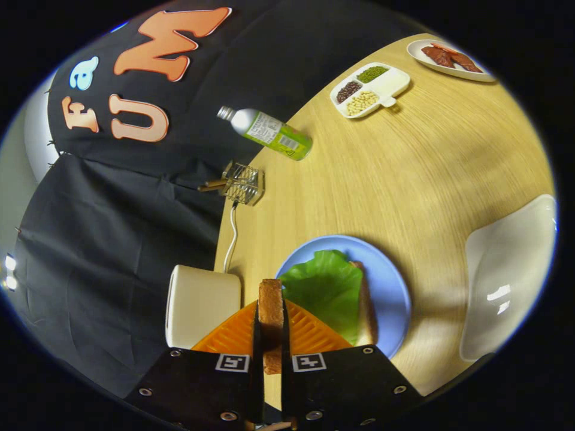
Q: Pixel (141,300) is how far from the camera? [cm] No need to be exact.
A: About 67 centimetres from the camera.
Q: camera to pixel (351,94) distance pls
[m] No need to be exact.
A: Approximately 0.29 metres.
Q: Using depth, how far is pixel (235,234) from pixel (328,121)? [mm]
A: About 412 millimetres, straight-line.
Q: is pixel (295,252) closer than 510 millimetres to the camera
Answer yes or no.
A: Yes.
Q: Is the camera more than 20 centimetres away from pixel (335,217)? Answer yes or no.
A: Yes.
